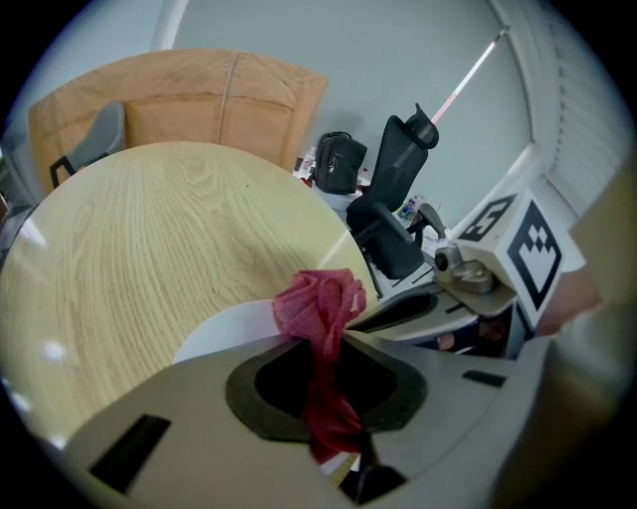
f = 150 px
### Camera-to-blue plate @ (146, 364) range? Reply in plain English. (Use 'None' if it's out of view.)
None

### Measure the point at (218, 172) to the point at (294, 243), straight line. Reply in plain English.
The Euclidean distance from the point at (218, 172) to the point at (294, 243) measures 7.6 inches.

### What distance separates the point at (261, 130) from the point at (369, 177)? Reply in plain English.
The distance of the point at (261, 130) from the point at (369, 177) is about 34.4 inches.

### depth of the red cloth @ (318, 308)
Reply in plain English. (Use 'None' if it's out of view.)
From where the picture was taken, the red cloth @ (318, 308) is about 3.6 inches away.

